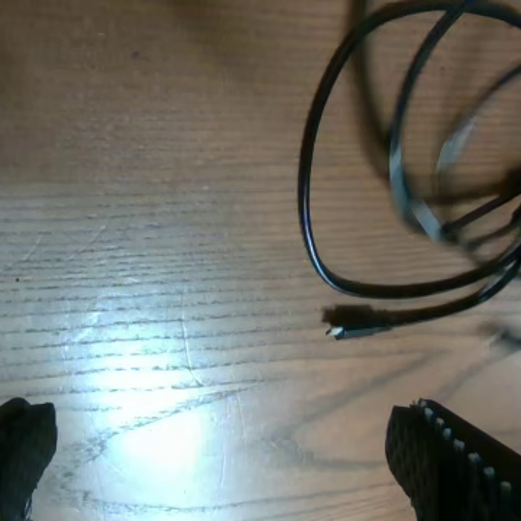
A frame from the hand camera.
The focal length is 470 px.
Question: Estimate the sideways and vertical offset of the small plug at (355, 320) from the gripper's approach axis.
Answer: It's 6.6 cm to the right and 5.8 cm down.

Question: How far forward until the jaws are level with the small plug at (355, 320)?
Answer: Approx. 12.7 cm.

